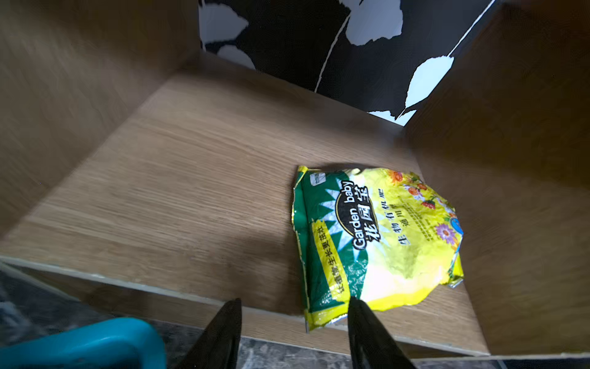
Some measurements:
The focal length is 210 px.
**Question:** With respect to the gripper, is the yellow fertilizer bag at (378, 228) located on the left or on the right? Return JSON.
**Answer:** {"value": "right"}

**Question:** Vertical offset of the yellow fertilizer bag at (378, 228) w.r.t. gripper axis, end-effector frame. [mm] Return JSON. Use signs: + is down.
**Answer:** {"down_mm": -2}

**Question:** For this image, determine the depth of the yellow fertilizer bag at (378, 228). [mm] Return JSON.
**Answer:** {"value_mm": 142}

